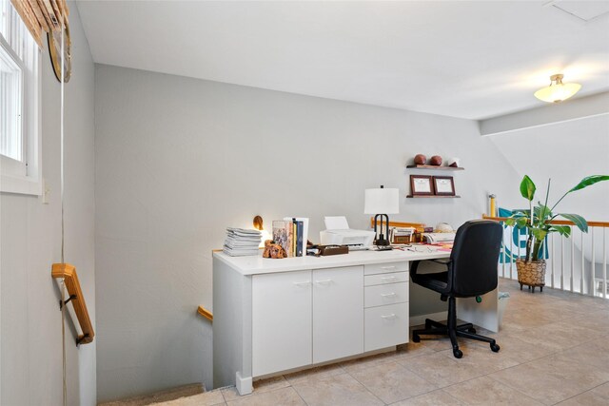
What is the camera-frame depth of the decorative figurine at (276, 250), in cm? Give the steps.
Edges: (262, 254), (287, 254)
True span parallel to the image plane ≈ 17.8 cm
Span in the image = 287 − 262 = 25 px
Focal length ≈ 350 px
Depth = focal length × true span ÷ span in the image = 350 × 17.8 ÷ 25 = 249.2 cm
